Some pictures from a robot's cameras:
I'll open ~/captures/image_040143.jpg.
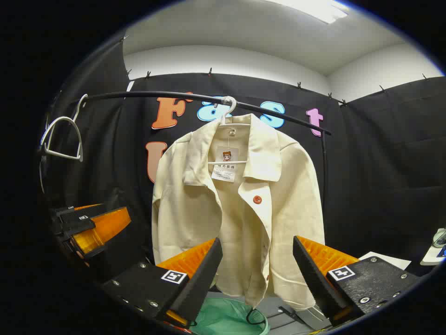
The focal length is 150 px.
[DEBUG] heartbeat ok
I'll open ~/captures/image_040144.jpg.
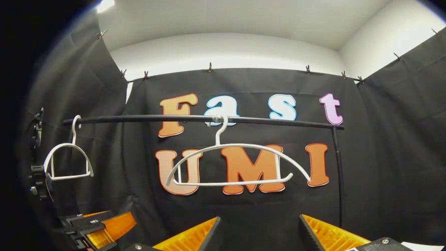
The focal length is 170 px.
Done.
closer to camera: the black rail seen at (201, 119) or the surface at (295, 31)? the black rail seen at (201, 119)
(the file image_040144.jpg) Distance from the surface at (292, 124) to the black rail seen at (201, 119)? 265 mm
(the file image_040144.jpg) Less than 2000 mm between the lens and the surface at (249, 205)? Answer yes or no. yes
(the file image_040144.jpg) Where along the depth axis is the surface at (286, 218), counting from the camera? 734 mm
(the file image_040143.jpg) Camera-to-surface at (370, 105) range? 761 mm
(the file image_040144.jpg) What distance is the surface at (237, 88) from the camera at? 1164 mm
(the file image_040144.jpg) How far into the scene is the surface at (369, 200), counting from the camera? 682 mm
